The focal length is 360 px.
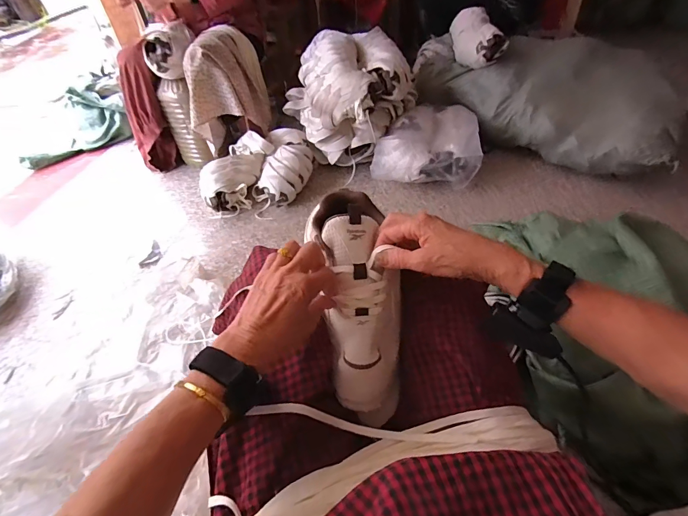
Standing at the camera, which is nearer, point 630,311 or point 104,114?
point 630,311

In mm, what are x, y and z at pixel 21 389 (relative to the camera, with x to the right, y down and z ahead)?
(-746, 303, 839)

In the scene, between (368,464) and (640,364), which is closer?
(640,364)

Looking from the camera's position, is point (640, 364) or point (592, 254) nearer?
point (640, 364)

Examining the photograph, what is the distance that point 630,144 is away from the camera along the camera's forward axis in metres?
1.051

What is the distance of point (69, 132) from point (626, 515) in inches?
87.45

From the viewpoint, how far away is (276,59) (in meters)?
1.562

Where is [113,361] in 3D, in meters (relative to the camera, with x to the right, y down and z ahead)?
(-0.545, 0.245, 0.858)

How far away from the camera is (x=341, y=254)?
0.420 m

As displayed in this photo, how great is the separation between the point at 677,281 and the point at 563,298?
700 mm

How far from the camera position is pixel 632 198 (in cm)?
113.6

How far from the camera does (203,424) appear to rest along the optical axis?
11.53 inches

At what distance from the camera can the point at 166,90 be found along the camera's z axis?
122.5cm

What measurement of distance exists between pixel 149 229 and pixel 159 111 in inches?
16.51

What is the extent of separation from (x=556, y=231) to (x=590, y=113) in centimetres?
48.9

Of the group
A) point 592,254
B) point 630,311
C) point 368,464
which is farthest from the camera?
point 592,254

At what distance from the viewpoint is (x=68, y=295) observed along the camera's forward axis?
3.406ft

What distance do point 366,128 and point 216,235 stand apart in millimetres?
606

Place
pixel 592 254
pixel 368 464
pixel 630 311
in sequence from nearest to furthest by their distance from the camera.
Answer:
1. pixel 630 311
2. pixel 368 464
3. pixel 592 254

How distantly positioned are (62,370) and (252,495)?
766mm

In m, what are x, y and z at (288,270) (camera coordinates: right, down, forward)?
(-0.056, 0.012, 0.364)

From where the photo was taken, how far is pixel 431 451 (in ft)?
1.179

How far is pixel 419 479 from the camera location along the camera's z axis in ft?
0.890
